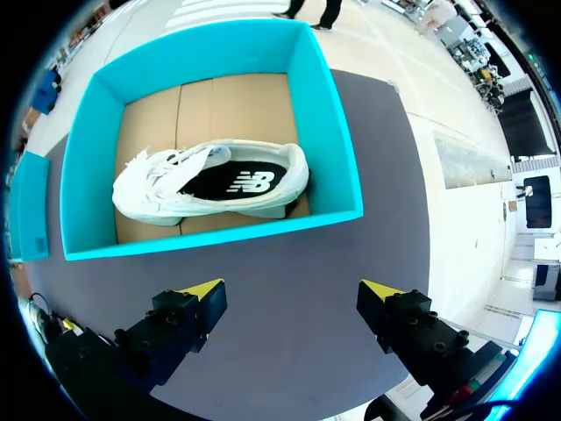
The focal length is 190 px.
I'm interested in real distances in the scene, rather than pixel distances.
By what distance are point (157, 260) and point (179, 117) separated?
0.248 metres

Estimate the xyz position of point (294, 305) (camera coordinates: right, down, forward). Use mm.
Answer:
(3, 153, 289)

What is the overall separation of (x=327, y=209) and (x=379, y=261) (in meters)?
0.190

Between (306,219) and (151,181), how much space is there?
0.565ft

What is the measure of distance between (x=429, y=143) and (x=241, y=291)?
2.029 meters

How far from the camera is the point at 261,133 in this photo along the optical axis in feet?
0.917

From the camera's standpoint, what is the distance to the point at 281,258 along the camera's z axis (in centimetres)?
28.6

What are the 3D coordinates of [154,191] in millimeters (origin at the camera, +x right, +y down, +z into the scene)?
(-148, -26, 157)

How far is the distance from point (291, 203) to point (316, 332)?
0.244m

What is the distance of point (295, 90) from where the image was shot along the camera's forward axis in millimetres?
260

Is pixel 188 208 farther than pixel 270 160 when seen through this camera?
No

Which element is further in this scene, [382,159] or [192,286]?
[382,159]

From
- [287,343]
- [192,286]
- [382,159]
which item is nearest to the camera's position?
[192,286]

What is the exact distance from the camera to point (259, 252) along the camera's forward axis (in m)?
0.279

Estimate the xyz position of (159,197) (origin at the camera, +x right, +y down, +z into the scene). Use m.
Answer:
(-0.140, -0.019, 0.158)

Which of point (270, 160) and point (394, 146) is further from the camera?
point (394, 146)

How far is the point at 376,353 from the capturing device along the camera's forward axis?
33.1cm

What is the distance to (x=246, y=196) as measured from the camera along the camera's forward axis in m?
0.224

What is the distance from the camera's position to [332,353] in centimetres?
30.4

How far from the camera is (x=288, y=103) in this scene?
28.9cm

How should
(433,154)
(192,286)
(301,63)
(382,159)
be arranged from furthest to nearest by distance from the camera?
(433,154) > (382,159) > (192,286) > (301,63)

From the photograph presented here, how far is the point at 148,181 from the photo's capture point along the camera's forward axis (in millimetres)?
156

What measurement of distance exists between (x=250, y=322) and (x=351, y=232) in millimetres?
236
